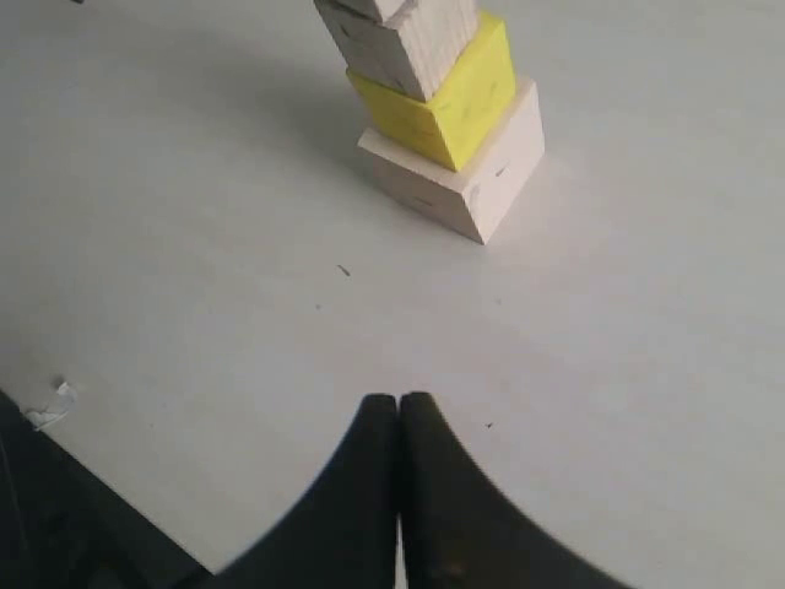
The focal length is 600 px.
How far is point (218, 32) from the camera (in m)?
0.573
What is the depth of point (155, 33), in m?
0.601
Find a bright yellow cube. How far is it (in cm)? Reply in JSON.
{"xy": [445, 128], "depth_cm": 31.2}
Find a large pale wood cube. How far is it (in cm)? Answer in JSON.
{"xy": [470, 201], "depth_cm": 36.0}
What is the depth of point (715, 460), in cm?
33.4
